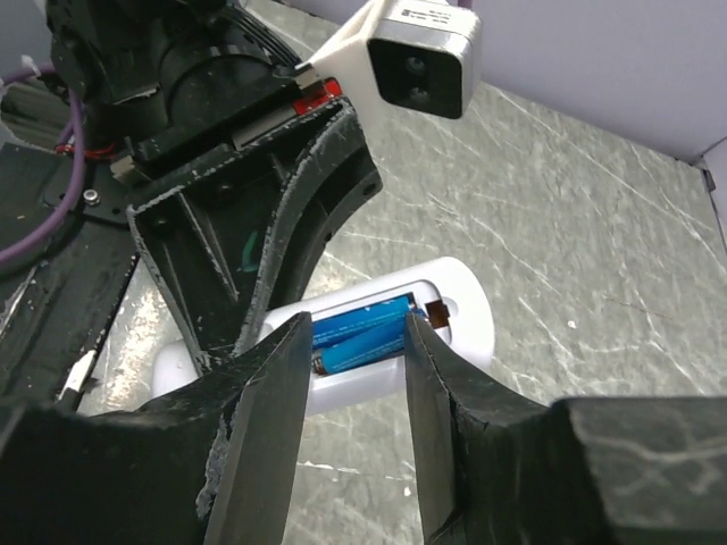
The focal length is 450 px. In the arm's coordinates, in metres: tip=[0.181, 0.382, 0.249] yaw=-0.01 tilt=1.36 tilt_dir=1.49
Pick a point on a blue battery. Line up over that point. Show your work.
Blue battery: pixel (382, 341)
Spot straight below the gripper: (340, 342)
Offset right in the picture ≈ 0.014 m
Offset up in the picture ≈ 0.001 m
Picture right, in the arm's axes = (cos(yaw), sin(yaw)) = (cos(-0.01), sin(-0.01)) = (1.000, -0.010)
Picture up, in the arm's axes = (-sin(yaw), cos(yaw)) = (0.010, 1.000)
Move = offset right × picture right + offset up × picture up = 0.014 × (1.000, -0.010) + 0.001 × (0.010, 1.000) = (0.014, 0.001) m
Target = tip + move = (0.181, 0.382) + (0.014, 0.001) = (0.195, 0.383) m
Distance to move = √(0.014² + 0.001²) = 0.014 m
Already lined up (within 0.02 m)? 0.014 < 0.02, so yes
